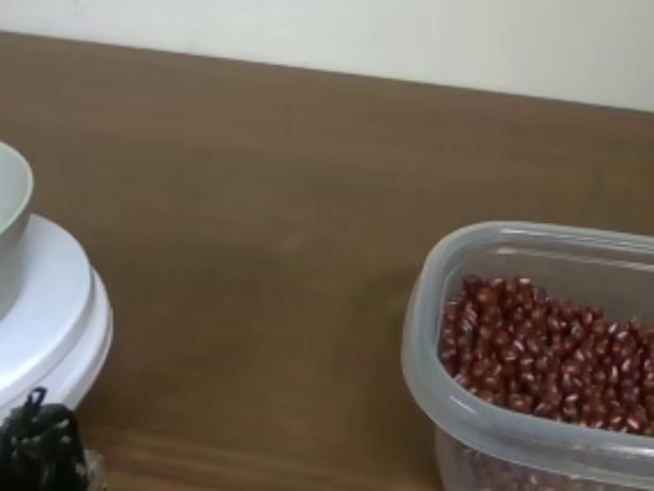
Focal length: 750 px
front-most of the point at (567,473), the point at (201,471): The point at (567,473)
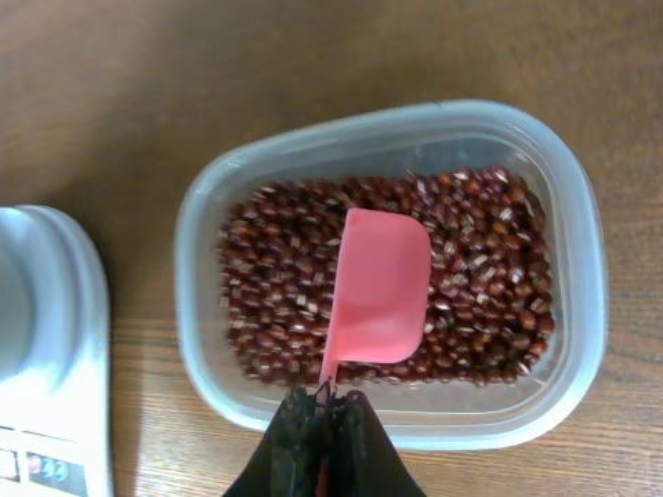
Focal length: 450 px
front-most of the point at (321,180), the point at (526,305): The point at (526,305)
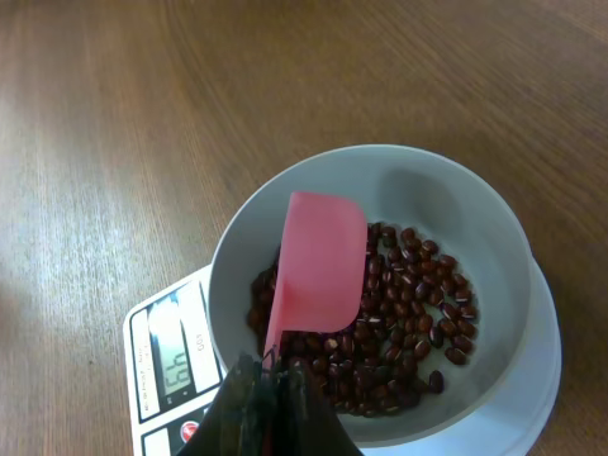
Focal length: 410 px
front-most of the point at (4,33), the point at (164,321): The point at (164,321)
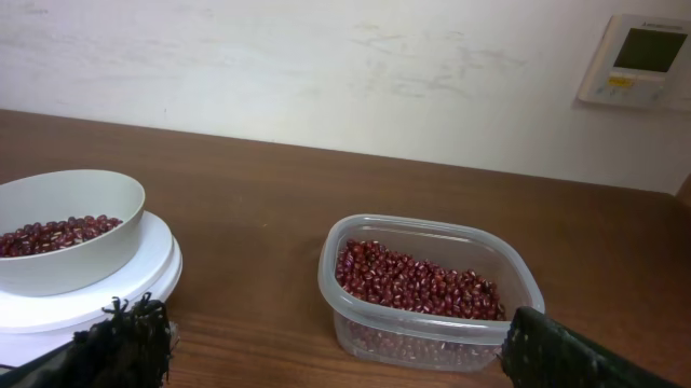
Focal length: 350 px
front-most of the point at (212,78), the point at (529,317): The point at (529,317)
